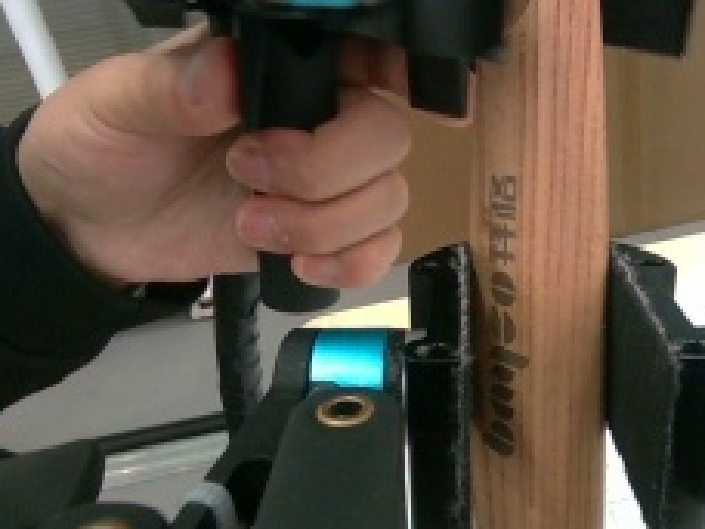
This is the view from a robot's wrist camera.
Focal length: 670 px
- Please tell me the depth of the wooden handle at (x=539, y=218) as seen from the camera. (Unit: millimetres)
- approximately 88 millimetres
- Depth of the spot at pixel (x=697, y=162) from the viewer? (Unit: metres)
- approximately 1.796 metres
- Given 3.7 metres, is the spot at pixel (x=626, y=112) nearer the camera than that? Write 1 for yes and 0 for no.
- 1
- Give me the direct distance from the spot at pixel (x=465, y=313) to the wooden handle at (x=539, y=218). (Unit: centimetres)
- approximately 1.6 centimetres
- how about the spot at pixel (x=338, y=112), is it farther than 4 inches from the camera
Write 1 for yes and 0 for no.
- 1
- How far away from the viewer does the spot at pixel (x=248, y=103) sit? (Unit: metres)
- approximately 0.169 metres
